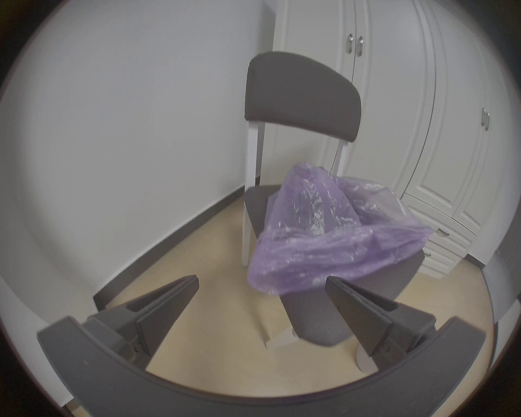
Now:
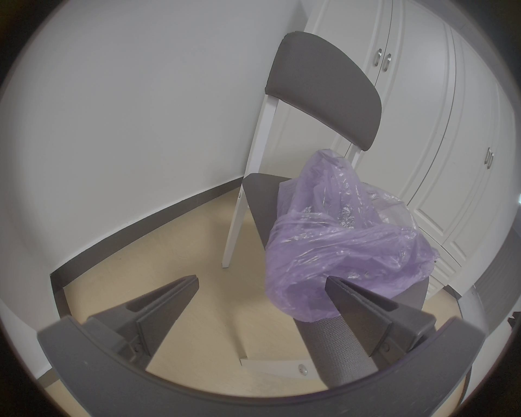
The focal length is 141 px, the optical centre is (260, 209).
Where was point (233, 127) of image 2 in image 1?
[232, 139]
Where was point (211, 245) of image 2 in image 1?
[230, 249]
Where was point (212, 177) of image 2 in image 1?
[222, 187]
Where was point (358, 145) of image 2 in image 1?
[344, 139]
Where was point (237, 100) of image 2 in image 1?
[230, 114]
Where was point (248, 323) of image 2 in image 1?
[270, 312]
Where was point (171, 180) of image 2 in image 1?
[186, 198]
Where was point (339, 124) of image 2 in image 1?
[318, 127]
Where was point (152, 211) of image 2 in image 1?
[175, 228]
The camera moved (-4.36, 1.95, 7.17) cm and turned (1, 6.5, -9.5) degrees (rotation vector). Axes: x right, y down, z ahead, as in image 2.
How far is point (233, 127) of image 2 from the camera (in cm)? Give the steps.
Same point in image 1: (232, 139)
Lens distortion: too large to triangulate
Estimated depth: about 74.6 cm
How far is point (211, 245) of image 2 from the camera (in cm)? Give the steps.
Same point in image 1: (230, 249)
Lens distortion: small
Corrected for the turn = (230, 249) rotated by (-1, -6.5, 9.5) degrees = (206, 246)
Parallax in x = 206 - 211 = -5 px, too small to triangulate
Estimated depth: about 63.0 cm
